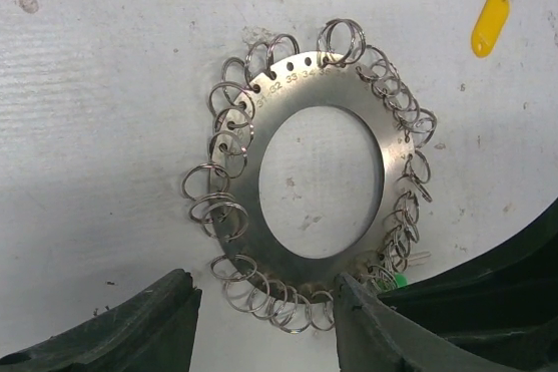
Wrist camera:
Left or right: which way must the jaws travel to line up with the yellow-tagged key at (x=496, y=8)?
Right.
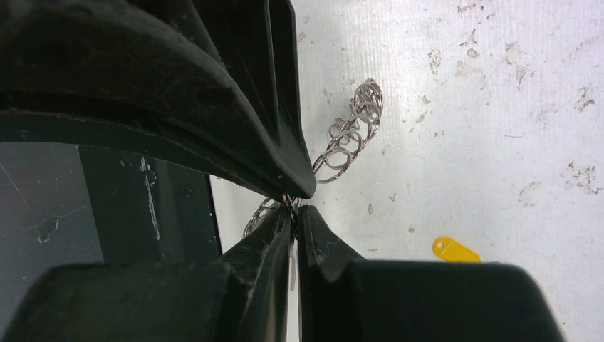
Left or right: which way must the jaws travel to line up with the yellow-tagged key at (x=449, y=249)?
Right.
